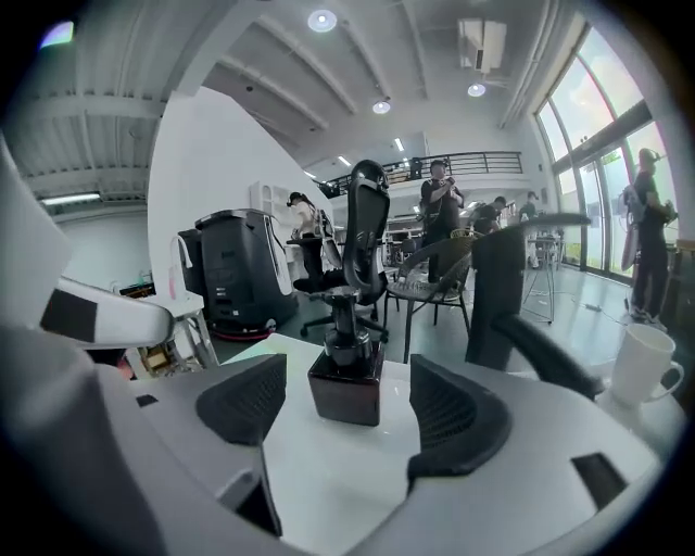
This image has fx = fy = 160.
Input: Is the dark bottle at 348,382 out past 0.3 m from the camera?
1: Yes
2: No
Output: 2
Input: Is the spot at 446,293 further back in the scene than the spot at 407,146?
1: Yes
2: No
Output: 2
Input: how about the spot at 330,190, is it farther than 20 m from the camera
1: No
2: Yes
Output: 1
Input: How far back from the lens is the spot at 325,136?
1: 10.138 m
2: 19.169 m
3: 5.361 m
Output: 3
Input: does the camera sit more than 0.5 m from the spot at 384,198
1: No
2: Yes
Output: 2
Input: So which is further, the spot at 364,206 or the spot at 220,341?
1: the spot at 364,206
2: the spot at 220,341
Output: 2
